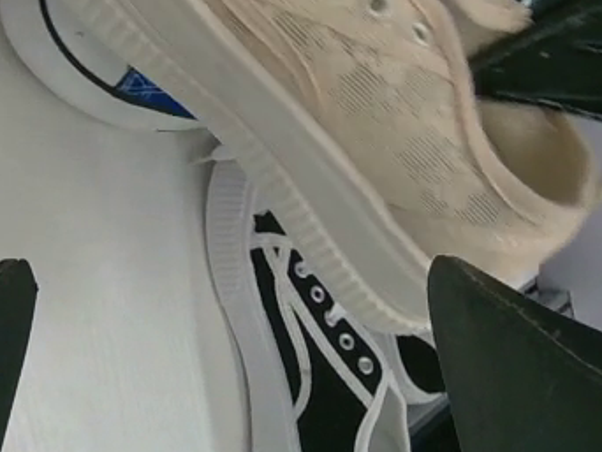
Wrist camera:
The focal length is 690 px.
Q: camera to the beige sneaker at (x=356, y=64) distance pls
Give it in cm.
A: 19.6 centimetres.
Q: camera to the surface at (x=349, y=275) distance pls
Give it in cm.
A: 23.3 centimetres.
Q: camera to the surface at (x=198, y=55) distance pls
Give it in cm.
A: 19.7 centimetres.
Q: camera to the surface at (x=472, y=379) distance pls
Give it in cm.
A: 12.8 centimetres.
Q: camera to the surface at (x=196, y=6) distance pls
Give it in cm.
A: 18.6 centimetres.
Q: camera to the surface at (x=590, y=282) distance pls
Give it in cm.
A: 83.7 centimetres.
